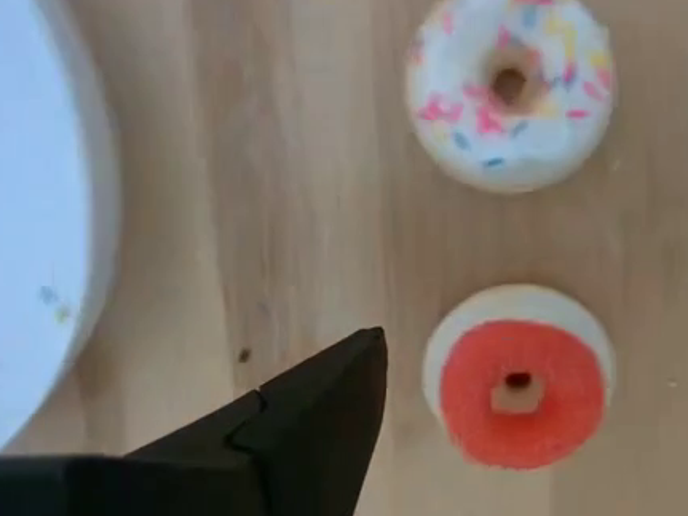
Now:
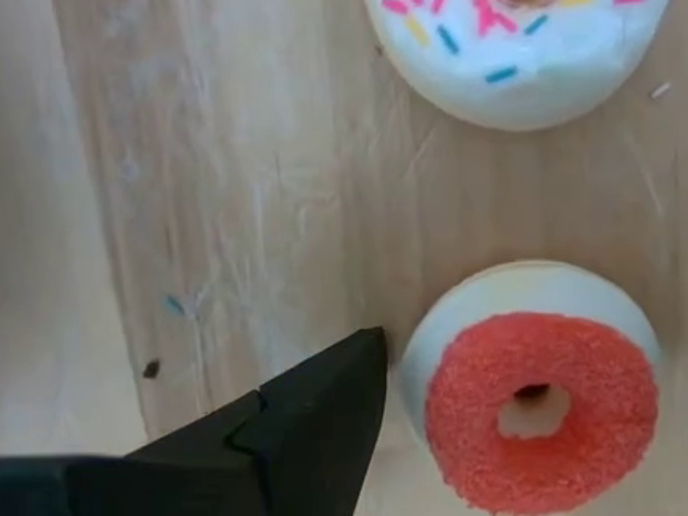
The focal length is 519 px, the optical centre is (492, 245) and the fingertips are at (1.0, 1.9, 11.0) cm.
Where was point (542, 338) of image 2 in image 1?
[518, 334]
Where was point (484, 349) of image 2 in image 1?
[481, 346]
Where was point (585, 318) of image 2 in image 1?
[548, 321]
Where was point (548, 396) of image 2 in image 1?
[529, 383]
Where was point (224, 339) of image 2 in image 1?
[296, 334]
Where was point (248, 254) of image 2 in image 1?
[316, 271]
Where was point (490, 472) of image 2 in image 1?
[486, 436]
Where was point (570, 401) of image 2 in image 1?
[544, 386]
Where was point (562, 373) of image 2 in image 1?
[538, 365]
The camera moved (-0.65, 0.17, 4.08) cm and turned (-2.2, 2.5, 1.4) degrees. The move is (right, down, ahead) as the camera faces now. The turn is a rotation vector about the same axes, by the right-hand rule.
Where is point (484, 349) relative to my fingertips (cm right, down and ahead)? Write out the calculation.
In image 1: (481, 346)
Lens distortion: small
Without the rotation = (481, 346) rotated by (2.2, -2.5, -1.4) degrees = (461, 326)
Parallax in x = 461 - 484 = -23 px
Pixels from centre = 461 - 492 = -31 px
Depth = (focal length · move right - pixels from centre · move ahead) / parallax = (519 · (-0.65) - (-31) · 4.08) / (-23) = (-337.35 - (-126.48)) / (-23) = -210.87 / (-23) = 9.2 cm
Right of the camera = (x - centre x) · depth / focal length = (484 - 492) · 9.2 / 519 = -0.1 cm
Down from the camera = (y - centre y) · depth / focal length = (349 - 245) · 9.2 / 519 = 1.8 cm
Offset = (right, down, depth) - fingertips = (-0.1, 1.8, 9.2) - (1.0, 1.9, 11.0) = (-1.1, -0.1, -1.8) cm
If I closed now, would that point be between the fingertips? yes
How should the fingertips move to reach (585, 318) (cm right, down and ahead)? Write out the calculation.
In image 1: (548, 321)
Lens distortion: small
Without the rotation = (548, 321) rotated by (2.2, -2.5, -1.4) degrees = (527, 299)
Parallax in x = 527 - 585 = -58 px
Pixels from centre = 527 - 492 = 35 px
Depth = (focal length · move right - pixels from centre · move ahead) / parallax = (519 · (-0.65) - 35 · 4.08) / (-58) = (-337.35 - 142.8) / (-58) = -480.15 / (-58) = 8.3 cm
Right of the camera = (x - centre x) · depth / focal length = (585 - 492) · 8.3 / 519 = 1.5 cm
Down from the camera = (y - centre y) · depth / focal length = (318 - 245) · 8.3 / 519 = 1.2 cm
Offset = (right, down, depth) - fingertips = (1.5, 1.2, 8.3) - (1.0, 1.9, 11.0) = (0.5, -0.7, -2.7) cm
If I closed now, would that point be between the fingertips? maybe
